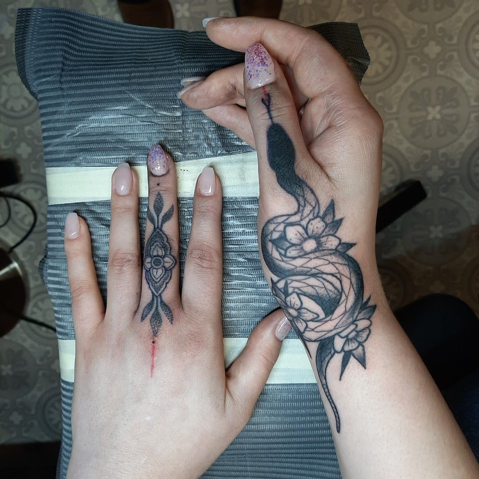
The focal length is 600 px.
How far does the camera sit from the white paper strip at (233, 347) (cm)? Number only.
30.4

